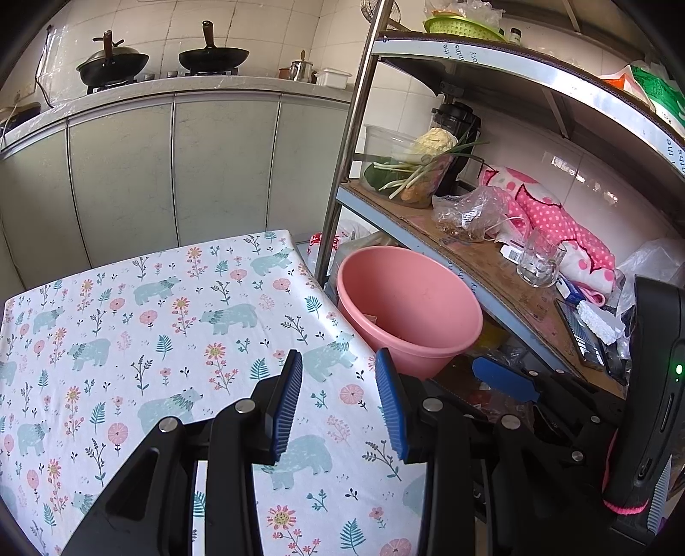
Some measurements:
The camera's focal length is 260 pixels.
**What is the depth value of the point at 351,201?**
about 60.1 centimetres

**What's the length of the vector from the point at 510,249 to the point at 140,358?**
about 62.3 centimetres

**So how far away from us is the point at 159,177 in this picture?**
about 68.9 centimetres

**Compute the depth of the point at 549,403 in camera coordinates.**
about 11.5 centimetres

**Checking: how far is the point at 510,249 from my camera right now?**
about 45.5 centimetres

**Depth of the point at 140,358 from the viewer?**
about 20.2 centimetres

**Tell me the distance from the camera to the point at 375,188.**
about 55.9 centimetres

